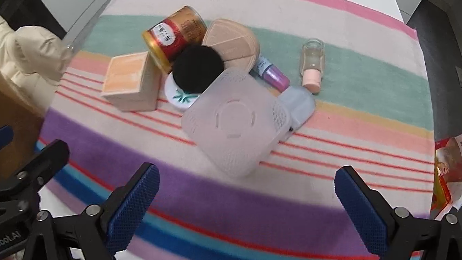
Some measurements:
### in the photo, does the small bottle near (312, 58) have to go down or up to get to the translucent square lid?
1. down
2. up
1. down

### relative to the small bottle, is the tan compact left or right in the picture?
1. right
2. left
2. left

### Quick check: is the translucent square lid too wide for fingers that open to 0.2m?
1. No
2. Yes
1. No

